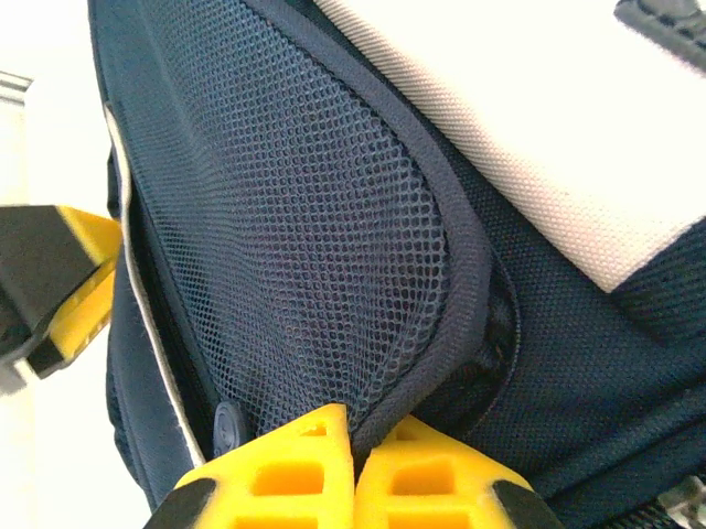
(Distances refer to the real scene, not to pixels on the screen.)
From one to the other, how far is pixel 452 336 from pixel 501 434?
0.034 metres

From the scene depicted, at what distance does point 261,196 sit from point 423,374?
0.176ft

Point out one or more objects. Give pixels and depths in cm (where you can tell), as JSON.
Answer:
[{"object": "mesh pocket", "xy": [320, 219]}, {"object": "backpack", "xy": [574, 364], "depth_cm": 8.6}]

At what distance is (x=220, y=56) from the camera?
103 millimetres

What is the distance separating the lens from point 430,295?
0.075 metres

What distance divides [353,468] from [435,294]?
0.031 m

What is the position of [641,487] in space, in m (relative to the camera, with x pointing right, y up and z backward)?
(0.056, -0.044, -0.084)

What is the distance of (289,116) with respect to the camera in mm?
92

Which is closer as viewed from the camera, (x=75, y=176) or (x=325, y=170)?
(x=325, y=170)

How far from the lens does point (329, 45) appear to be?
0.091 meters

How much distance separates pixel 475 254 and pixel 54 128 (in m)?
0.595

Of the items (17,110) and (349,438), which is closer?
(349,438)

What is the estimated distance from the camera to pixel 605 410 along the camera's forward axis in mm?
85

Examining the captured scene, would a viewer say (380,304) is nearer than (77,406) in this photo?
Yes

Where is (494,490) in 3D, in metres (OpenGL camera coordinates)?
(0.020, -0.032, -0.061)

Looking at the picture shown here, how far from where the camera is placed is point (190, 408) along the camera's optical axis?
0.438ft

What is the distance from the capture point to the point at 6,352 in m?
0.153

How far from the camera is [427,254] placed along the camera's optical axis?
0.247ft
